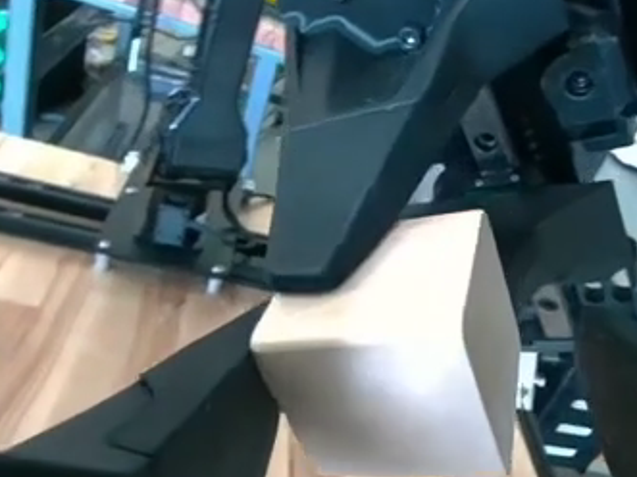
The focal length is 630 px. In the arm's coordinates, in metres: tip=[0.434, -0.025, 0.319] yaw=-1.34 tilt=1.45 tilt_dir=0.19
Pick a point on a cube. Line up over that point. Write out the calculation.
Cube: at (393, 347)
Going straight down, the gripper lands at: (445, 335)
Error right in the image ≈ -0.013 m
Error up in the image ≈ -0.021 m
Image right, in the arm's axes = (cos(yaw), sin(yaw)) = (cos(-1.34), sin(-1.34)) = (0.229, -0.973)
Image up, in the arm's axes = (-sin(yaw), cos(yaw)) = (0.973, 0.229)
Move = error right * image right + error up * image up = -0.013 * (0.229, -0.973) + (-0.021) * (0.973, 0.229) = (-0.023, 0.008) m
New position = tip + move = (0.434, -0.025) + (-0.023, 0.008) = (0.411, -0.017) m
Length of the move = sqrt((-0.023)^2 + 0.008^2) = 0.024 m
Already lined up (within 0.02 m)? 0.024 >= 0.02, so no
